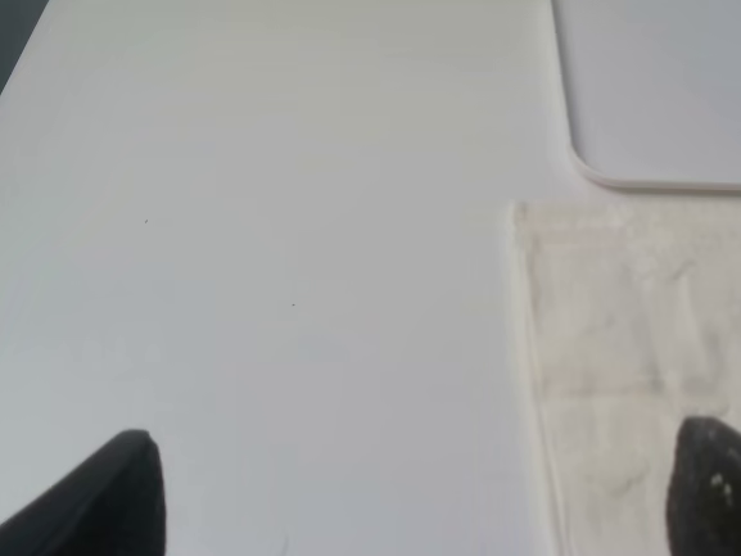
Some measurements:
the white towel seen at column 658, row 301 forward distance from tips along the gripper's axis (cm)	31.0
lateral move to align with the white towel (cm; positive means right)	15.7
